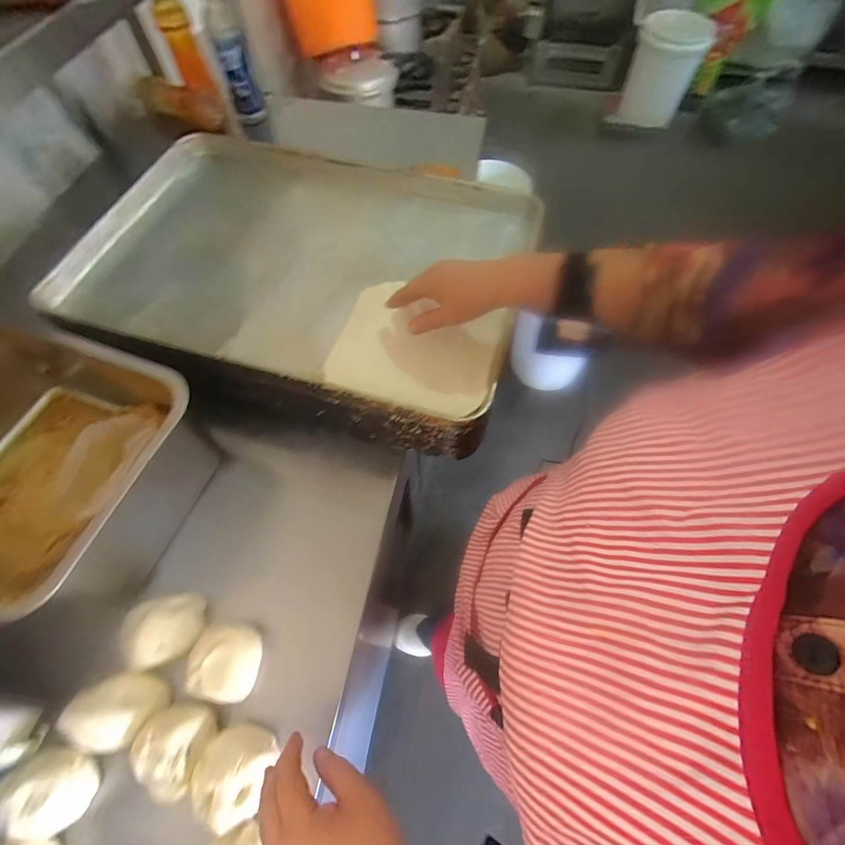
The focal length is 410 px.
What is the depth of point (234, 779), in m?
0.37
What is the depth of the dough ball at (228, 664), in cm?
43.8
